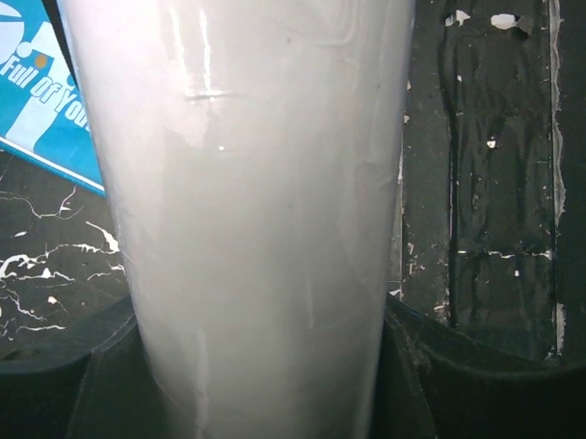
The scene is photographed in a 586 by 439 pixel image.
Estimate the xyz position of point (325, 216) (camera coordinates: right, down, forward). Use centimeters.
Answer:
(0.5, -0.1, 7.2)

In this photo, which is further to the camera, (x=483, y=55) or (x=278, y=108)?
(x=483, y=55)

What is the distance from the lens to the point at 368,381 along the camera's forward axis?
0.309 ft

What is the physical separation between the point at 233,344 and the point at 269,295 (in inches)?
0.48

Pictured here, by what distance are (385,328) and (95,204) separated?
11.06 inches

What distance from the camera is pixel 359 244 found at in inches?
3.11

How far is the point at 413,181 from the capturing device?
30.1cm

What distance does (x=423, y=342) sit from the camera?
0.091 metres

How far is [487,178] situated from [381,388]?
9.36 inches

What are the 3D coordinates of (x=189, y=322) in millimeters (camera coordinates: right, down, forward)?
(-19, 19, 76)

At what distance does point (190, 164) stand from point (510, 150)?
11.26 inches

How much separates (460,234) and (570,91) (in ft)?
0.401

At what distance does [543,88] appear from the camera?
29.7 centimetres

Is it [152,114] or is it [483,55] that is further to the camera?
[483,55]

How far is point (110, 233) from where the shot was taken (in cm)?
31.2

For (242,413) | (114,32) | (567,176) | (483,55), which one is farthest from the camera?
(483,55)

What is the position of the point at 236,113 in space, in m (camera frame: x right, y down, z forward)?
(-0.009, -0.016, 0.064)

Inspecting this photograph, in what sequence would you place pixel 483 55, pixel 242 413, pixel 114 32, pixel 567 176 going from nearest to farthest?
pixel 114 32 < pixel 242 413 < pixel 567 176 < pixel 483 55

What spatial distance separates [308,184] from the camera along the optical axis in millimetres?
70

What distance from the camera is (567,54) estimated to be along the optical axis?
0.298 m

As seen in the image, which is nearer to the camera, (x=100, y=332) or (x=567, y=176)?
(x=100, y=332)

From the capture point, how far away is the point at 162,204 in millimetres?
69

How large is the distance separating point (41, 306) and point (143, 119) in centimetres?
30.7
